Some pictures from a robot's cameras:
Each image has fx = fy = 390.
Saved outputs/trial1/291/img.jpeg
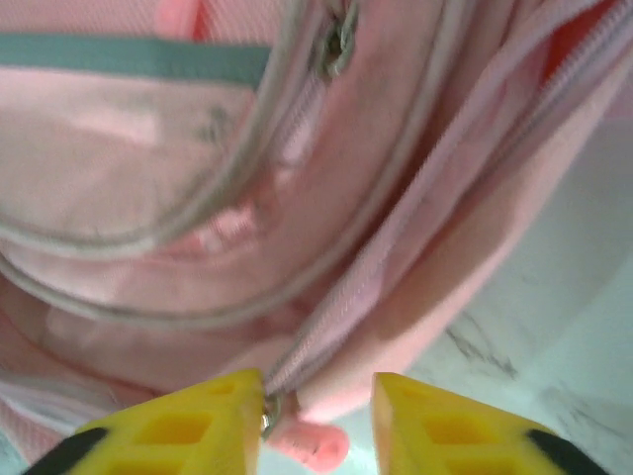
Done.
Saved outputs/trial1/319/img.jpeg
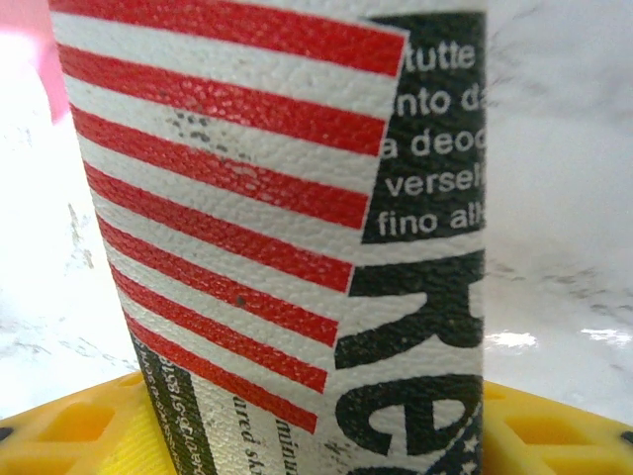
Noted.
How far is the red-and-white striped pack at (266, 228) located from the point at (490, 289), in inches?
~3.8 in.
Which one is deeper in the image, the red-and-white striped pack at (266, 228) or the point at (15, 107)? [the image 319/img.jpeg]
The point at (15, 107).
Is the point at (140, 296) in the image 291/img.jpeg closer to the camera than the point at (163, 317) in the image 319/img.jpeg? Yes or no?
No.
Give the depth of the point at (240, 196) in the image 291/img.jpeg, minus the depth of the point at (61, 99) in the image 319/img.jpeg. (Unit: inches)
-2.4 in.
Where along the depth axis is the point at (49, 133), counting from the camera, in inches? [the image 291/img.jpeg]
~4.8 in.
